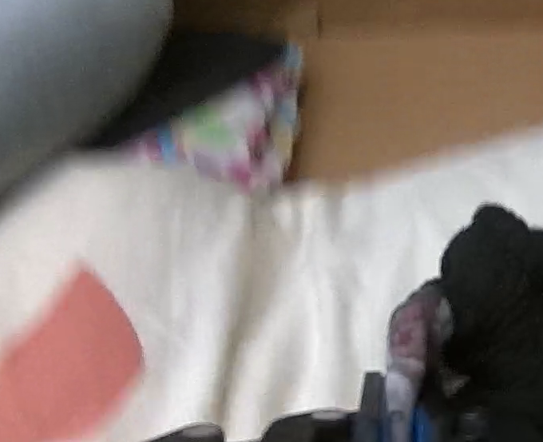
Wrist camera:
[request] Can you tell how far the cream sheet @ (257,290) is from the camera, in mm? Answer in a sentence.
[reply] Seen from the camera, the cream sheet @ (257,290) lies at a depth of 212 millimetres.
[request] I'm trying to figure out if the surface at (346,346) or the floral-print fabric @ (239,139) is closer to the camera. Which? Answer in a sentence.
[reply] Of the floral-print fabric @ (239,139) and the surface at (346,346), the one nearer the lens is the surface at (346,346).
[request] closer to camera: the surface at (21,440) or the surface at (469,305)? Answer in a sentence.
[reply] In the comparison between the surface at (21,440) and the surface at (469,305), the closer to the camera is the surface at (469,305).
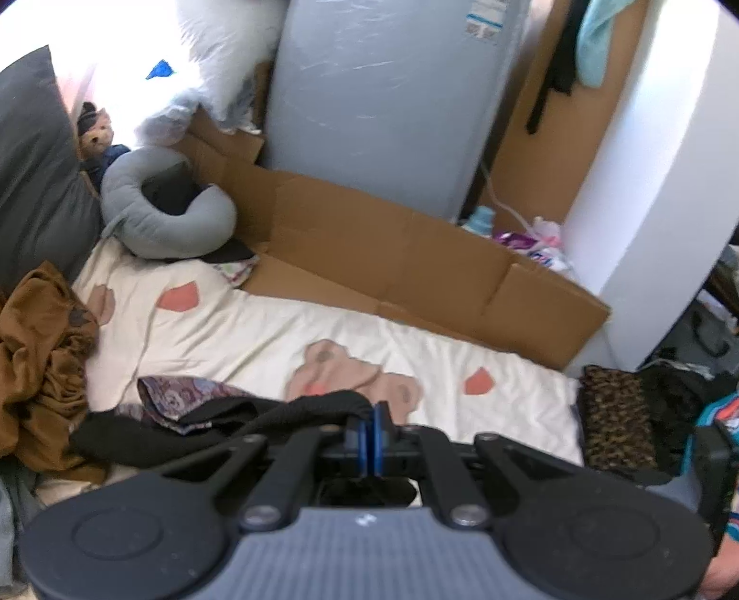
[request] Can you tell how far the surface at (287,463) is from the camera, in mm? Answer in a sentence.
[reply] Seen from the camera, the surface at (287,463) lies at a depth of 78 millimetres.
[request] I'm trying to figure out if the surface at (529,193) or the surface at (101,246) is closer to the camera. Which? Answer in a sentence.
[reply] Of the surface at (101,246) and the surface at (529,193), the one nearer the lens is the surface at (101,246).
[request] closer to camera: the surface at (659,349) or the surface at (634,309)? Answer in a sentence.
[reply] In the comparison between the surface at (659,349) and the surface at (634,309), the closer to the camera is the surface at (634,309).
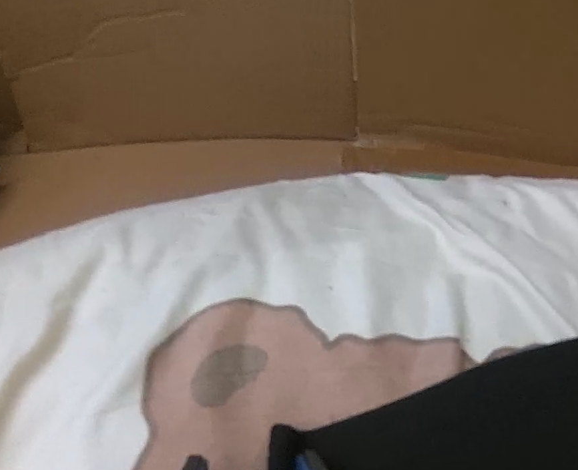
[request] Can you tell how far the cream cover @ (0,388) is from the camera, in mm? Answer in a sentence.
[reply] Seen from the camera, the cream cover @ (0,388) lies at a depth of 181 millimetres.
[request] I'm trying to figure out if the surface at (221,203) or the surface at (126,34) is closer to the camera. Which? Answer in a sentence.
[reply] Of the surface at (126,34) and the surface at (221,203), the one nearer the lens is the surface at (221,203).
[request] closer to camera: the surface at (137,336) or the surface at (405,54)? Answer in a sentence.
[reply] In the comparison between the surface at (137,336) and the surface at (405,54), the closer to the camera is the surface at (137,336).
